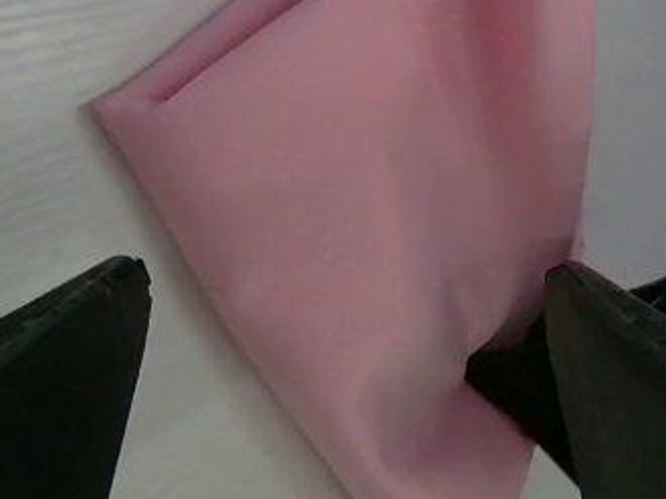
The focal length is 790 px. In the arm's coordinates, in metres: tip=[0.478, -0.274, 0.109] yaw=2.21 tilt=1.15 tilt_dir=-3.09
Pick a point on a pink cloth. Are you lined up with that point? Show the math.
Pink cloth: pixel (356, 150)
Spot straight below the gripper: (91, 240)
Gap right in the image ≈ 0.098 m
Gap up in the image ≈ 0.023 m
Image right, in the arm's axes = (cos(yaw), sin(yaw)) = (cos(2.21), sin(2.21)) = (-0.597, 0.803)
Image up, in the arm's axes = (-sin(yaw), cos(yaw)) = (-0.803, -0.597)
Move = gap right × image right + gap up × image up = 0.098 × (-0.597, 0.803) + 0.023 × (-0.803, -0.597) = (-0.077, 0.065) m
Goal = tip + move = (0.478, -0.274) + (-0.077, 0.065) = (0.401, -0.209) m
Distance to move = √((-0.077)² + 0.065²) = 0.101 m
Lined up (within 0.02 m)? 0.101 ≥ 0.02, so no
